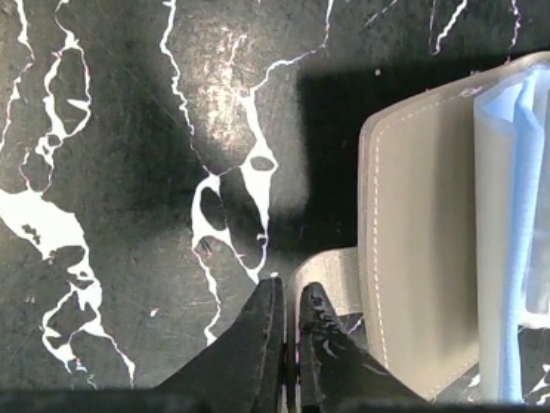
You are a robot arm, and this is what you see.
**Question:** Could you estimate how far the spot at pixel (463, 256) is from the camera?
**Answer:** Somewhere near 7.2 in.

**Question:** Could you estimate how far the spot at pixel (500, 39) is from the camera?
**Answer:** Somewhere near 7.0 in.

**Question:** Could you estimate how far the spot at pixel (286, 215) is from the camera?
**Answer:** Somewhere near 7.1 in.

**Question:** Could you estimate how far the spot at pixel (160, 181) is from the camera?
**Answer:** Somewhere near 6.5 in.

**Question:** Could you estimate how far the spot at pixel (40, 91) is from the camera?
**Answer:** Somewhere near 5.9 in.

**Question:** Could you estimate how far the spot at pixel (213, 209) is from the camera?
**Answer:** Somewhere near 6.8 in.

